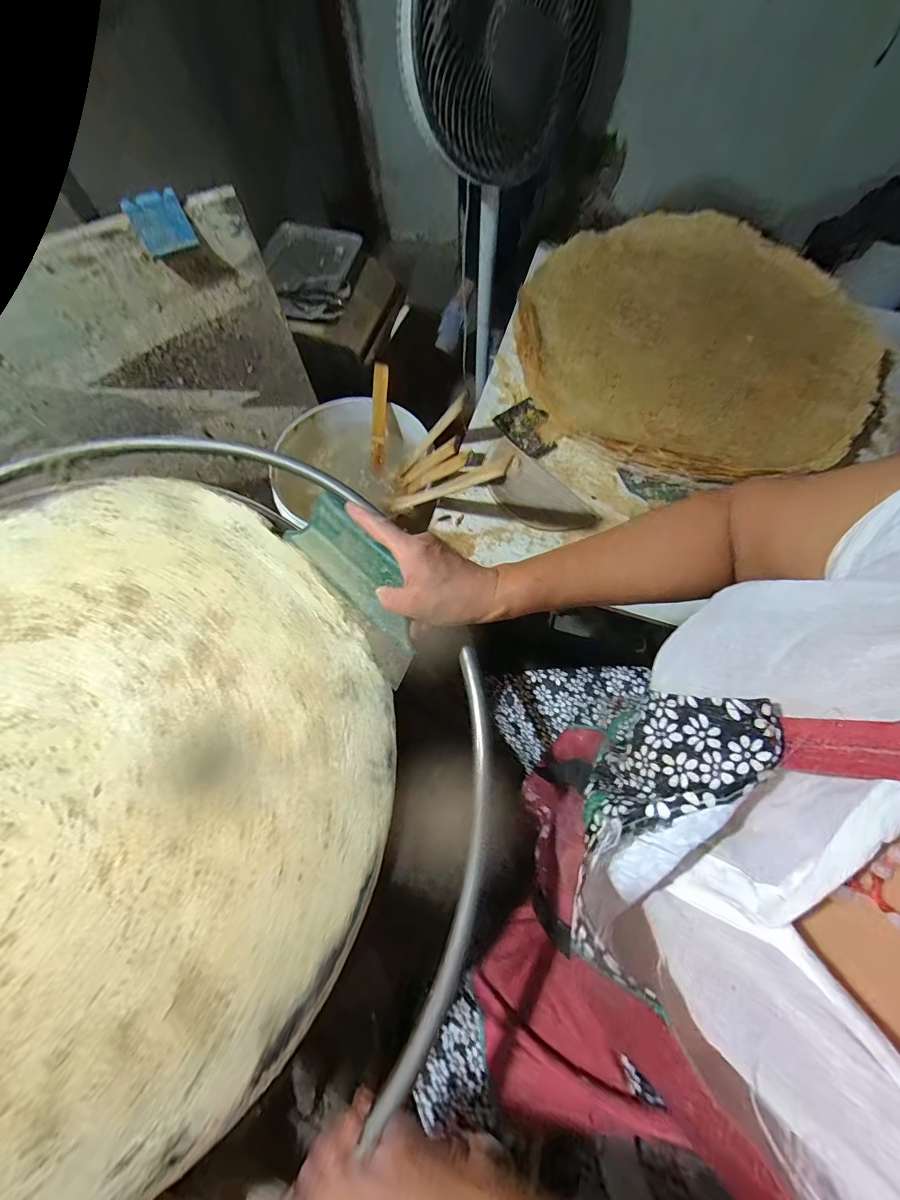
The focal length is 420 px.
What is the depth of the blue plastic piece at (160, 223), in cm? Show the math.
Opposite edges: (144, 192), (177, 253)
Physical span ~ 9.0 cm
Span in pixels = sqrt((177 - 144)**2 + (253 - 192)**2) = 69 px
Depth = focal length * physical span / span in pixels = 420 * 9.0 / 69 = 54.8 cm
